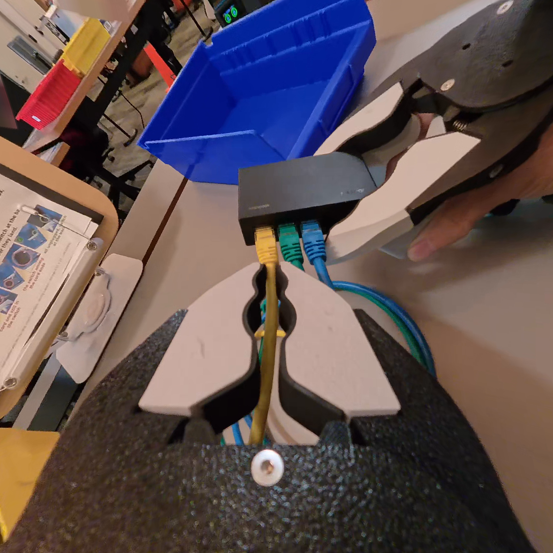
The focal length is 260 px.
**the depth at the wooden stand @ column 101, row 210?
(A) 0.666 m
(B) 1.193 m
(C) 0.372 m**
C

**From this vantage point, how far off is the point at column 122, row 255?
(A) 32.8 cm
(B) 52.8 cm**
B

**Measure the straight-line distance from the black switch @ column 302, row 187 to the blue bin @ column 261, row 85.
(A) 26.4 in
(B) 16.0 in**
B

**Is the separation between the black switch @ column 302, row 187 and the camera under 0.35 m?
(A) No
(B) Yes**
B

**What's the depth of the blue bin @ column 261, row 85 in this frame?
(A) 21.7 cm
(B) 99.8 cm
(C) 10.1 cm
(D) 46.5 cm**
D

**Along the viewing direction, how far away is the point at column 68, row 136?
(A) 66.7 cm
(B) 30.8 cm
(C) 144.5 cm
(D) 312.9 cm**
C

